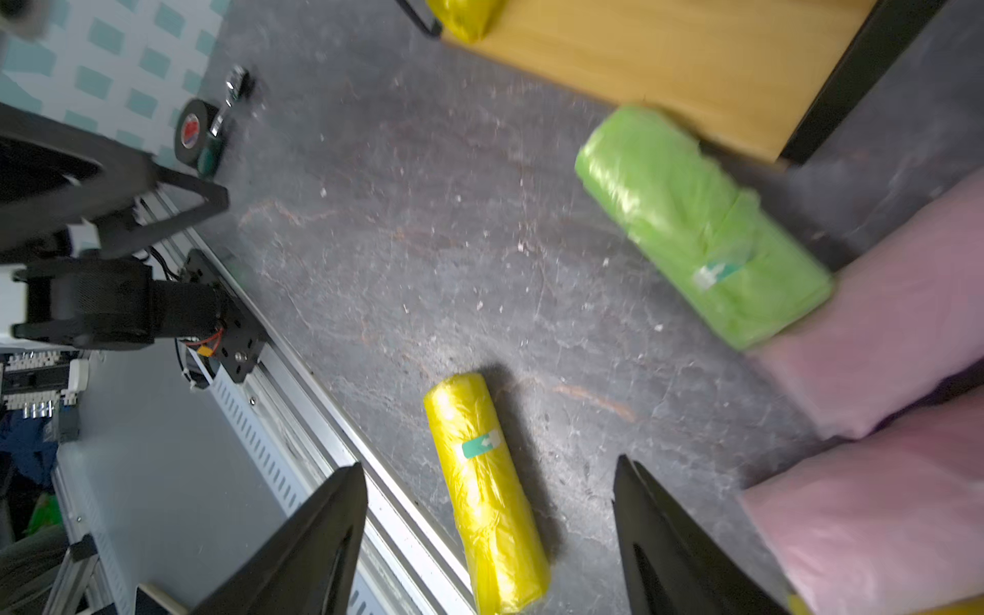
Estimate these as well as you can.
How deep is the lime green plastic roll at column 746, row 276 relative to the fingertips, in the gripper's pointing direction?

9.6cm ahead.

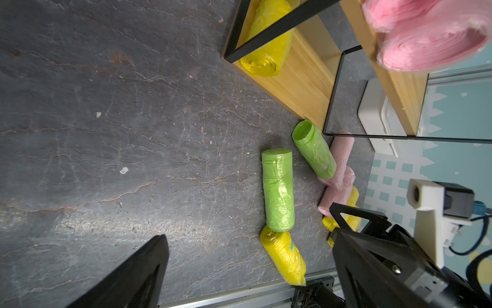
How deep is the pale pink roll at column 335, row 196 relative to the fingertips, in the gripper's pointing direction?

26.8cm ahead.

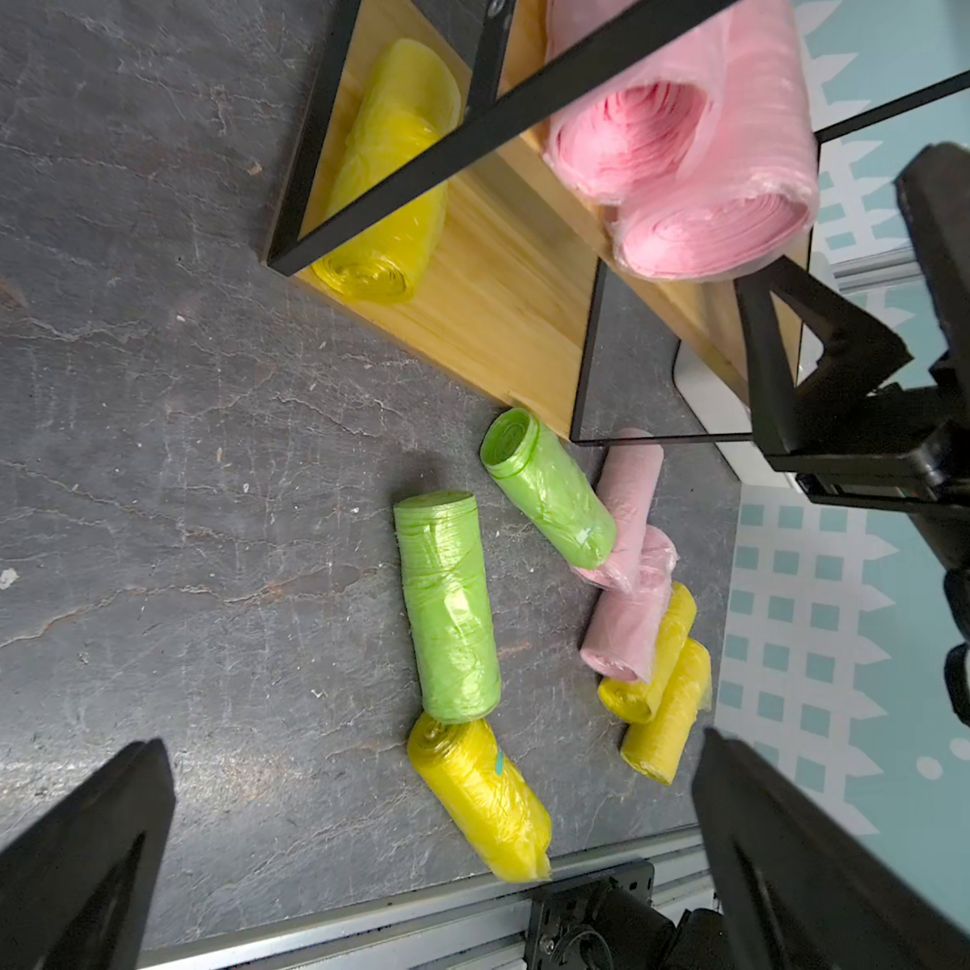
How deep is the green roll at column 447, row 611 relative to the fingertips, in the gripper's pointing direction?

19.6cm ahead.

